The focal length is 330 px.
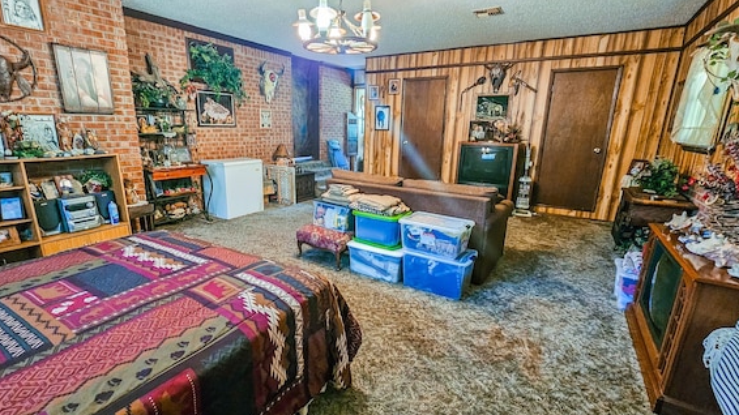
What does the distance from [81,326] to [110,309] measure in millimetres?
102

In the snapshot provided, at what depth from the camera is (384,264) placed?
285 cm

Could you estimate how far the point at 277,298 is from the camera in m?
1.29

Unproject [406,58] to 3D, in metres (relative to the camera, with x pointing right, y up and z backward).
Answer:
(0.64, 2.64, -5.89)

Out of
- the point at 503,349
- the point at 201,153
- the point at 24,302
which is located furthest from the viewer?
the point at 201,153

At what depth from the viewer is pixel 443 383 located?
177cm

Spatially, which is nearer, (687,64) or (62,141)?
(62,141)

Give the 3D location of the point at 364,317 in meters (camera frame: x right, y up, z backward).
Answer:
(-0.04, -0.78, -2.33)

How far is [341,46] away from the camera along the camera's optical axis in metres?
2.75

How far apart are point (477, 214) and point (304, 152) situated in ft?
15.6

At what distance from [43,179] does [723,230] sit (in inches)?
192

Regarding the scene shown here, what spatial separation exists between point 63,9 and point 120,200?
5.86 feet

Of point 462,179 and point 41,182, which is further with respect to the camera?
point 462,179

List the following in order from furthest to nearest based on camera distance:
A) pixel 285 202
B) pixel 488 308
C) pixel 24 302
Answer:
pixel 285 202
pixel 488 308
pixel 24 302

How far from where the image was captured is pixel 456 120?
5.66m

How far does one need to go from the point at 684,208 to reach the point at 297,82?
18.9 feet

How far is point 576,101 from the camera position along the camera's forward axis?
487 cm

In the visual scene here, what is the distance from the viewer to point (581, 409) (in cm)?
165

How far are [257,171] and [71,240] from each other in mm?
2390

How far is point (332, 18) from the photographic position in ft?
8.03

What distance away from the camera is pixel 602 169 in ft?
16.0

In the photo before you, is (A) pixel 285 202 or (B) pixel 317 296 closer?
(B) pixel 317 296

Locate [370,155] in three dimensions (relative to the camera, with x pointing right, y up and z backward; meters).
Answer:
(-0.01, 1.03, -6.59)
